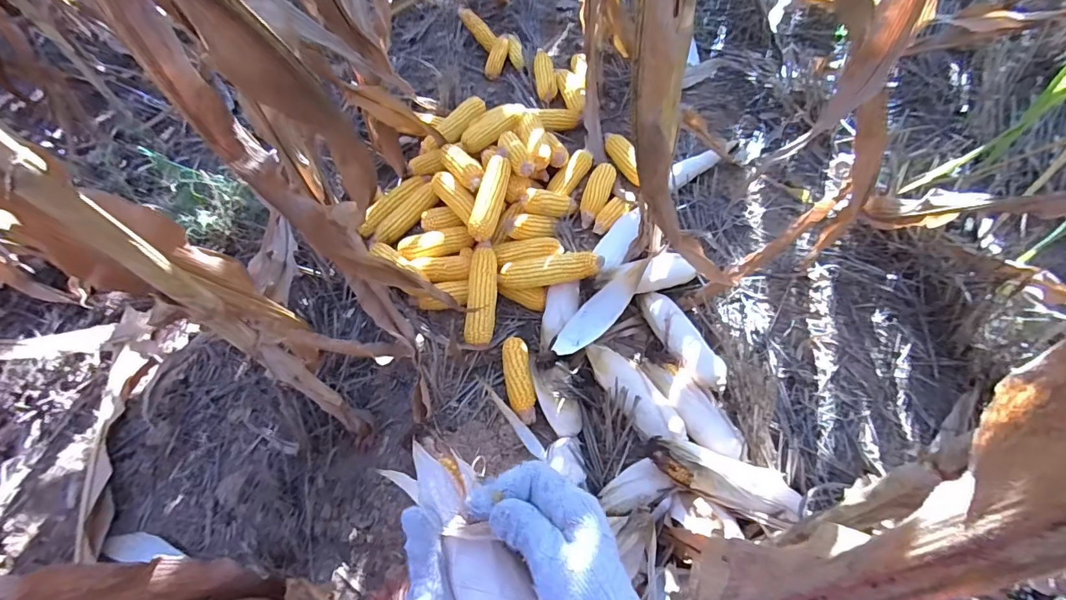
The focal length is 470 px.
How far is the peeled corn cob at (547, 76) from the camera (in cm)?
130.1
